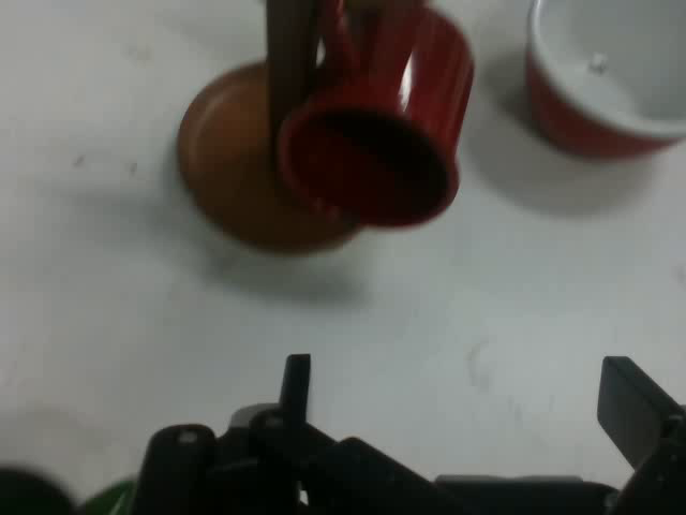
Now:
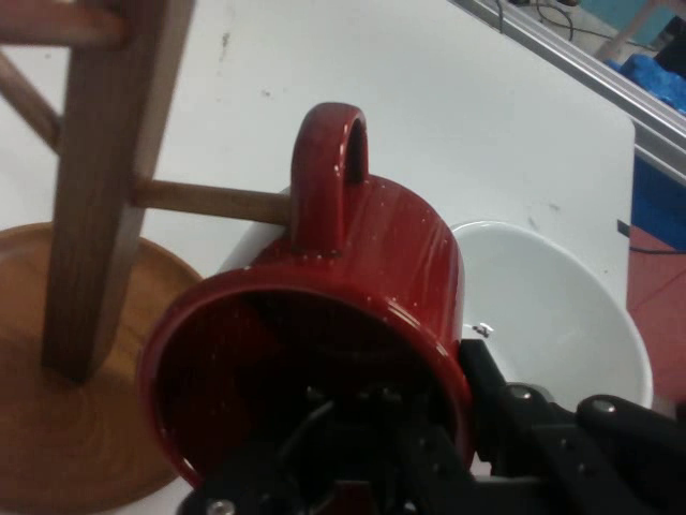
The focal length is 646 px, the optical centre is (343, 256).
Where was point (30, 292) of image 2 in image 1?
[247, 117]
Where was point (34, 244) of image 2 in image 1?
[238, 84]
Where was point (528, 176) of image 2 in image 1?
out of view
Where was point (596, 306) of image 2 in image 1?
out of view
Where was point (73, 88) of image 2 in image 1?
out of view
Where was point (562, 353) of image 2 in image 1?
[671, 67]
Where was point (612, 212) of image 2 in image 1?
out of view
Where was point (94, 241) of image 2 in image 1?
[294, 53]
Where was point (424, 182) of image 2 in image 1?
out of view
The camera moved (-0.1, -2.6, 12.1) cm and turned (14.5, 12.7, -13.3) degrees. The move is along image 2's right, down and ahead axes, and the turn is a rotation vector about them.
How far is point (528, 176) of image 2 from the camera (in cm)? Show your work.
Match in image 1: out of view, so can't triangulate
Estimated depth ~ 59.6 cm
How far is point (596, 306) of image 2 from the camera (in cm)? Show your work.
Match in image 1: out of view, so can't triangulate
Estimated depth ~ 41.7 cm
